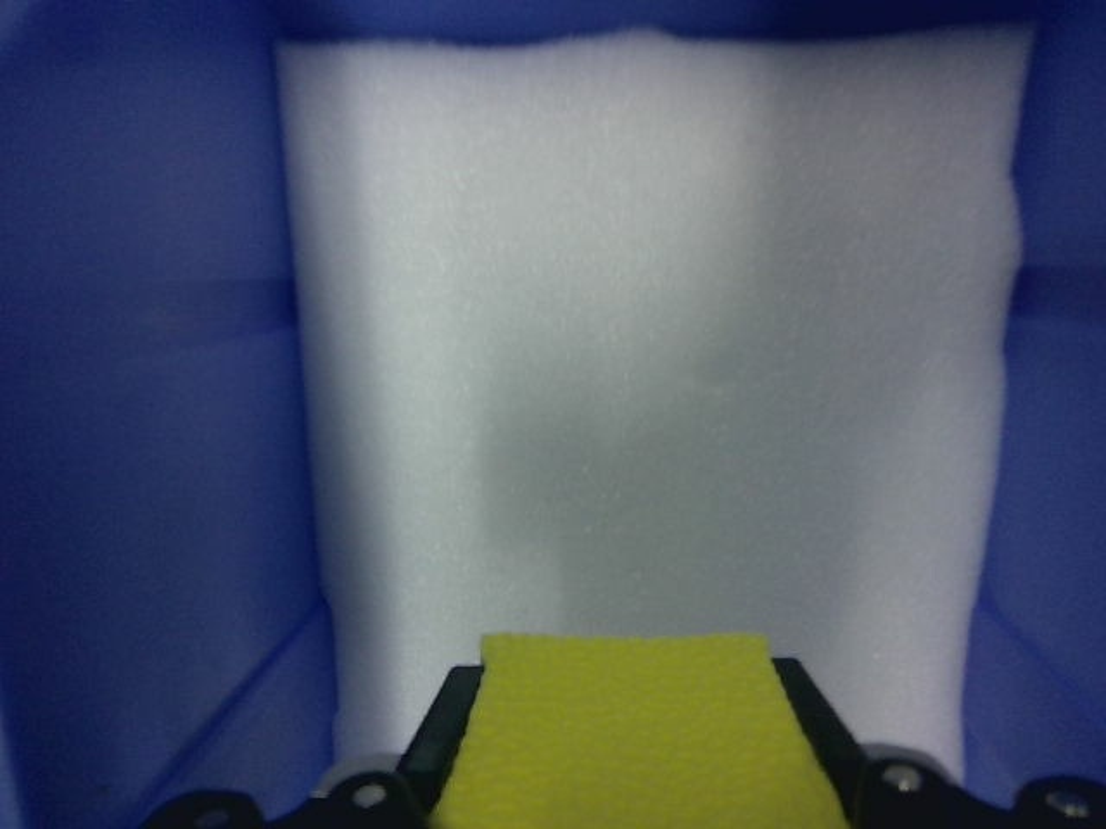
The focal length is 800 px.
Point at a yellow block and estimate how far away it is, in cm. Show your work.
Pixel: (622, 726)
Opposite edges: (465, 732), (802, 732)
Size in pixels = 802 - 465 = 337 px
Physical size ~ 5.3 cm
Distance = focal length * physical size / size in pixels = 800 * 5.3 / 337 = 12.6 cm
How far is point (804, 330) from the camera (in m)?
0.228
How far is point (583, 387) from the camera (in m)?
0.236
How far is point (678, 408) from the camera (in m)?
0.235
